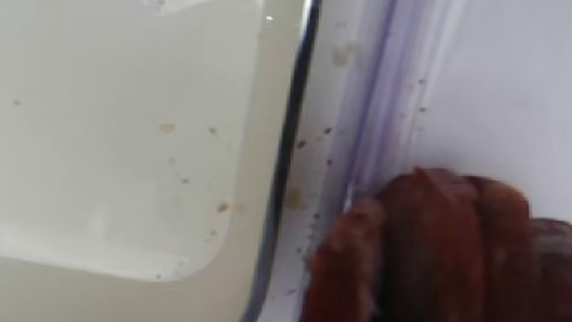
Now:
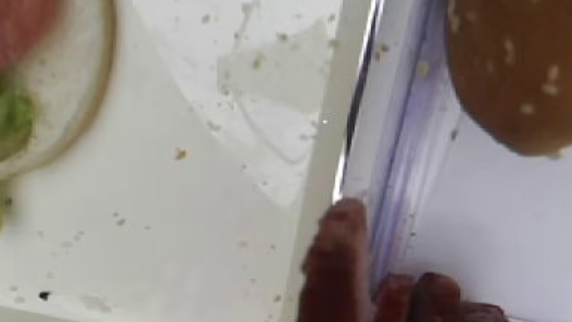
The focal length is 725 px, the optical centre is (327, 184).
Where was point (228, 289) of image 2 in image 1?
[149, 196]
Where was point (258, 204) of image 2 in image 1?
[187, 65]
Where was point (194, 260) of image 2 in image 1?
[94, 152]
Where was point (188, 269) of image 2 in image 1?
[87, 165]
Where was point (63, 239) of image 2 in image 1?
out of view
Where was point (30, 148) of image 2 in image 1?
out of view
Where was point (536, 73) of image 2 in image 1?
out of view
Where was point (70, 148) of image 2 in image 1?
out of view
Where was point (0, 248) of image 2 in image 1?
out of view
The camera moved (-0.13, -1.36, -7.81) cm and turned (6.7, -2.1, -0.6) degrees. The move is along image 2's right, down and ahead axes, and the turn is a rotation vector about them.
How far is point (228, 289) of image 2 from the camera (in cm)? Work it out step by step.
Same point in image 1: (149, 196)
Lens distortion: small
Corrected for the turn = (149, 196) rotated by (-6.7, 2.1, 0.6) degrees = (175, 279)
Parallax in x = 175 − 228 = -53 px
Pixels from centre = 175 − 327 = -152 px
Depth = (focal length × move right − pixels from centre × move ahead) ÷ parallax = (725 × (-0.13) − (-152) × (-7.81)) ÷ (-53) = (-94.25 − 1187.12) ÷ (-53) = -1281.37 ÷ (-53) = 24.2 cm
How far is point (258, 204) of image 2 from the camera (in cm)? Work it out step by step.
Same point in image 1: (187, 65)
Lens distortion: small
Corrected for the turn = (187, 65) rotated by (-6.7, 2.1, 0.6) degrees = (217, 150)
Parallax in y = 150 − 204 = -54 px
Pixels from centre = 150 − 184 = -34 px
Depth = (focal length × move down − pixels from centre × move ahead) ÷ parallax = (725 × (-1.36) − (-34) × (-7.81)) ÷ (-54) = (-986 − 265.54) ÷ (-54) = -1251.54 ÷ (-54) = 23.2 cm
